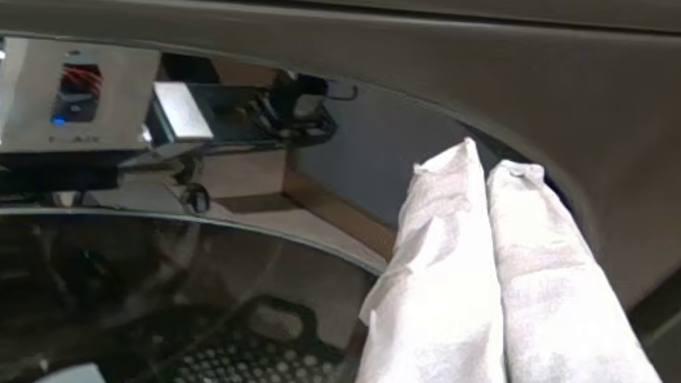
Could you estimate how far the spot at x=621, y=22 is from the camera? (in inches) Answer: I'd estimate 7.9 inches.
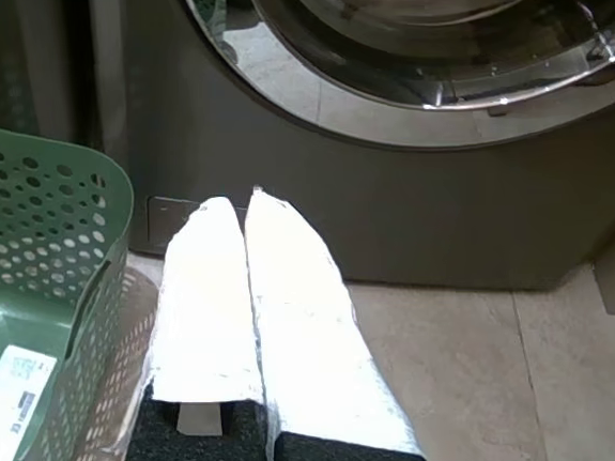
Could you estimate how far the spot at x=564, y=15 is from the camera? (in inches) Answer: I'd estimate 27.0 inches.
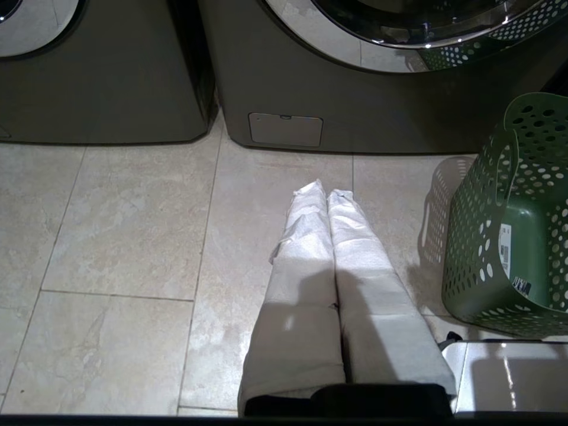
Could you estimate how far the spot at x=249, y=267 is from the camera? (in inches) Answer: I'd estimate 34.4 inches.
